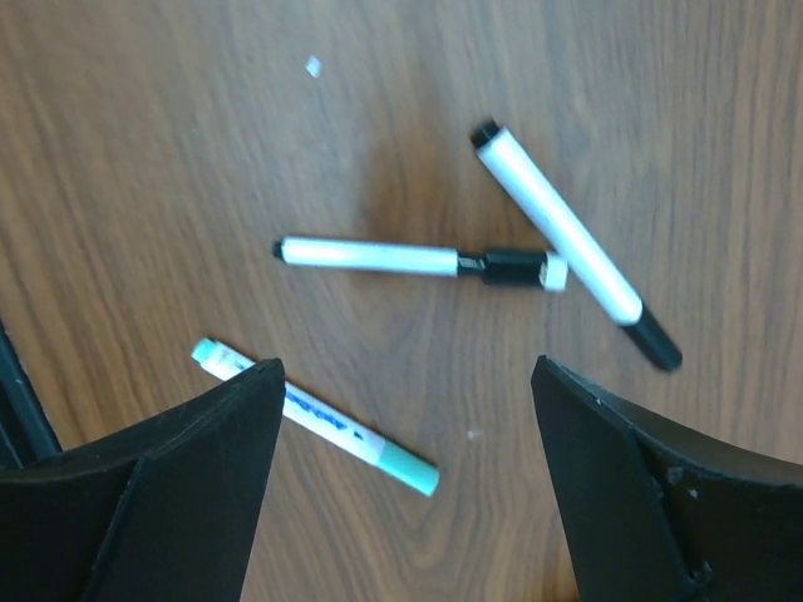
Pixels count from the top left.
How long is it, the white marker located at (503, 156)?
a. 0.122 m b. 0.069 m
a

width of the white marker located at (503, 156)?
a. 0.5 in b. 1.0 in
a

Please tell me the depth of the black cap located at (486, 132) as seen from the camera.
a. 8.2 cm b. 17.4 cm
b

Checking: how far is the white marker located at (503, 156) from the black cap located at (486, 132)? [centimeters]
1.2 cm

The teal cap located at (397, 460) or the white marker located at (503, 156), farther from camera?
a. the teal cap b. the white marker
a

